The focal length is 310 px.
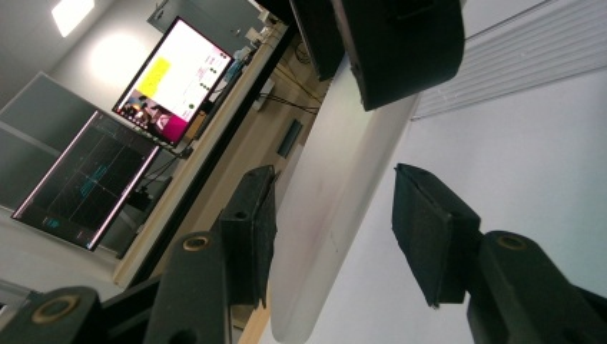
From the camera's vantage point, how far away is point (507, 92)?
28.4 centimetres

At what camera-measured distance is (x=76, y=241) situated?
148.5 centimetres

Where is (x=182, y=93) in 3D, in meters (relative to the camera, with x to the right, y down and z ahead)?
(-0.672, -0.430, 1.706)

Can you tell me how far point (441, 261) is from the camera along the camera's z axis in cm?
7.2

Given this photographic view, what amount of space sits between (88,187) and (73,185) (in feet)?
0.192

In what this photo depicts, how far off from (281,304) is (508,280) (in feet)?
0.237

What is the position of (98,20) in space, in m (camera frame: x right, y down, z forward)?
(-2.270, -1.662, 3.385)

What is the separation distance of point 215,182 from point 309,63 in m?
0.825

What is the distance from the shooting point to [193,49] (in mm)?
1703

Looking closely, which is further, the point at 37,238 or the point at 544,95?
the point at 37,238

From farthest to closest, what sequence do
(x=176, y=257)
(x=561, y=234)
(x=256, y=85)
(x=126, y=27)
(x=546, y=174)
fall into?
(x=126, y=27) → (x=256, y=85) → (x=546, y=174) → (x=561, y=234) → (x=176, y=257)

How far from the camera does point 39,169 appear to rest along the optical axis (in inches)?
63.23

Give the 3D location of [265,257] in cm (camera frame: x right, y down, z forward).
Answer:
(-1.1, 2.3, 8.4)

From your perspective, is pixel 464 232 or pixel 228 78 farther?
pixel 228 78

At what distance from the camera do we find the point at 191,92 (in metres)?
1.723

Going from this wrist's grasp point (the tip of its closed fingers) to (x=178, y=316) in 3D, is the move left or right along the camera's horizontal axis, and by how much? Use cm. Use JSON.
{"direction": "left", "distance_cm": 3.0}

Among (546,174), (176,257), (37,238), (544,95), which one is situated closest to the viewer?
(176,257)

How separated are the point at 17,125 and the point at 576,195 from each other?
7.132ft

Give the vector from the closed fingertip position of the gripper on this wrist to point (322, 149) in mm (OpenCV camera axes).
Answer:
(-3, -16, 5)

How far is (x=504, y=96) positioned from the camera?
0.284 metres

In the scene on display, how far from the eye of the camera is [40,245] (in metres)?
1.223

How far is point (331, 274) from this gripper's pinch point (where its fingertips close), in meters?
0.032

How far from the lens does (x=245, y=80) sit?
1507 mm

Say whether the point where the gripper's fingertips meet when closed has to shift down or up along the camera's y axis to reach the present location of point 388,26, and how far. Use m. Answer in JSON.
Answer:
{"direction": "up", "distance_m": 0.038}

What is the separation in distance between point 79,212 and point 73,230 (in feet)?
0.276

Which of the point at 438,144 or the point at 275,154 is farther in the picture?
the point at 275,154

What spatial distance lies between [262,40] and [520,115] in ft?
5.667
